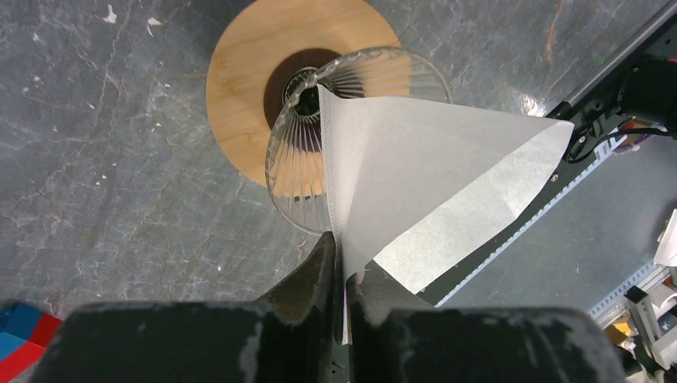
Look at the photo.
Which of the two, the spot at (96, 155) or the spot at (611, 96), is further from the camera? The spot at (611, 96).
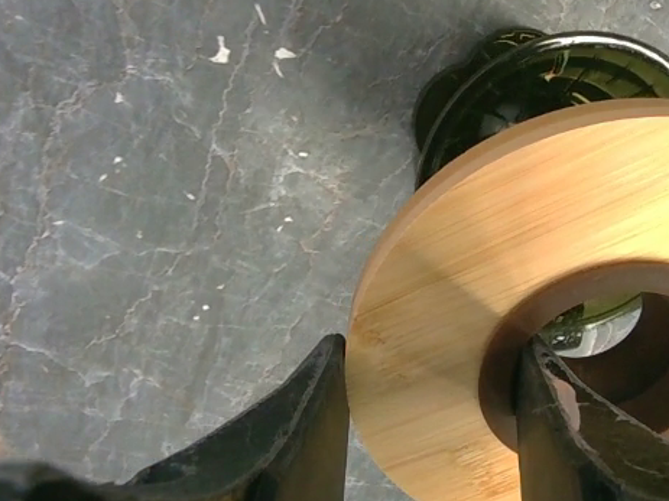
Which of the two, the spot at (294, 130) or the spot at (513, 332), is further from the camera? The spot at (294, 130).
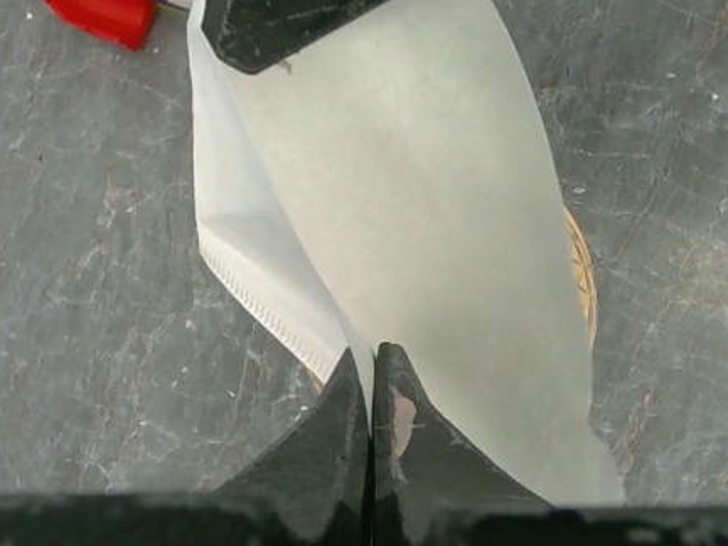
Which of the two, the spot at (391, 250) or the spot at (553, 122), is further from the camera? The spot at (553, 122).
